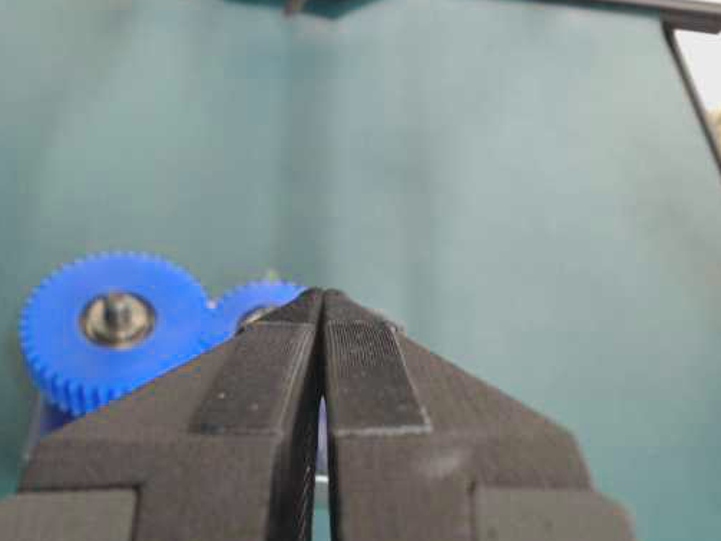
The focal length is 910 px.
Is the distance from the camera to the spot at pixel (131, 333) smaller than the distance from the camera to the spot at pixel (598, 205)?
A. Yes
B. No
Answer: A
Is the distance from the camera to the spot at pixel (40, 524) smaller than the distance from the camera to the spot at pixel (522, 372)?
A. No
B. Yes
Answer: B
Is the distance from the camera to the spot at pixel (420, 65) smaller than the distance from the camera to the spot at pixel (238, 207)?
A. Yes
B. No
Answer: B
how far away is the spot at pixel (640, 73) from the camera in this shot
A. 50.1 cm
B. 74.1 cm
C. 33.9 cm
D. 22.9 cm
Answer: B
